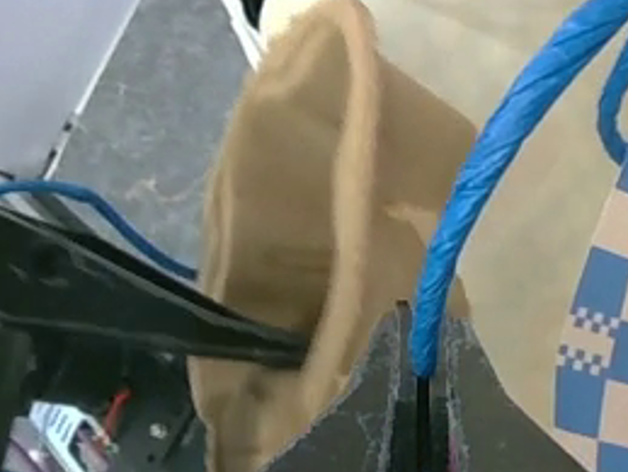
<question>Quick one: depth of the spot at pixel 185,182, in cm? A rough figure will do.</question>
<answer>77</answer>
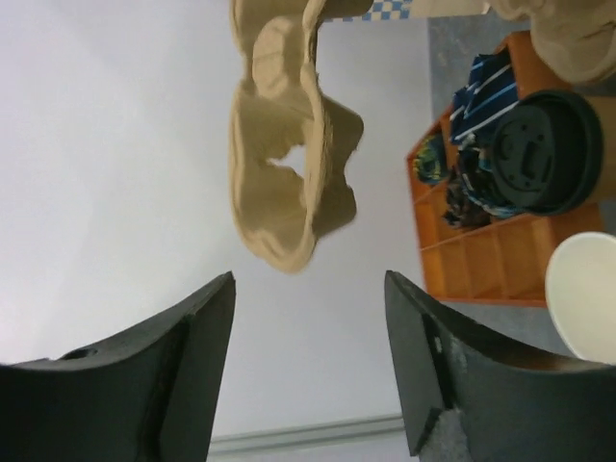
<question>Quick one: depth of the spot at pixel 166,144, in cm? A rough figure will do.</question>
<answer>66</answer>
